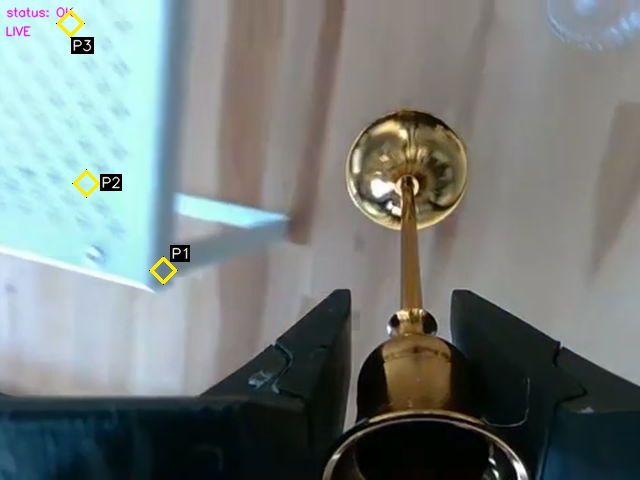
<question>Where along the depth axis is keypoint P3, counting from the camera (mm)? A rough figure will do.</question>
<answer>181</answer>
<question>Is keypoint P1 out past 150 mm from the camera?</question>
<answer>yep</answer>
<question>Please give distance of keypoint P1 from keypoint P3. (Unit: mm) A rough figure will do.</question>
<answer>104</answer>
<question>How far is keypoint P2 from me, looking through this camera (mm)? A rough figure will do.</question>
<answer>191</answer>
